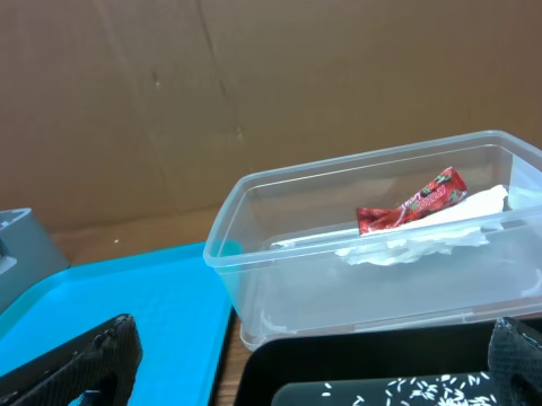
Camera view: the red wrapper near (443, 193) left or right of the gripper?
Right
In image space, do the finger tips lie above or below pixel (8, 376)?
Above
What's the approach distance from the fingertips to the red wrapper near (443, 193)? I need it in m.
0.305 m
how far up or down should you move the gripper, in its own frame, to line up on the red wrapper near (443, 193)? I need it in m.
Down by 0.090 m
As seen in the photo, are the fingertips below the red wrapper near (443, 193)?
Yes
